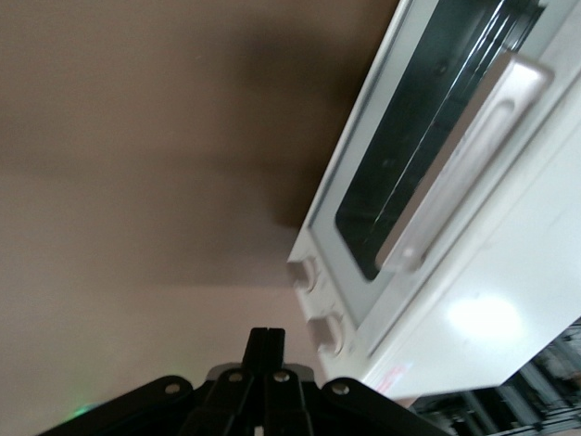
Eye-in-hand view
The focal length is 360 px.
From the camera, how far is point x=23, y=17 (millimeters)?
Answer: 245 mm
What distance separates the handle located at x=468, y=162 from the camera (millimeters)?
Answer: 187 mm
Please report how much more distance separates the camera from point x=215, y=27 than from point x=123, y=409. [millimeters]
Answer: 190 mm
how far the handle located at x=468, y=162 from the knobs located at x=310, y=273
[millimeters]
Answer: 210 mm
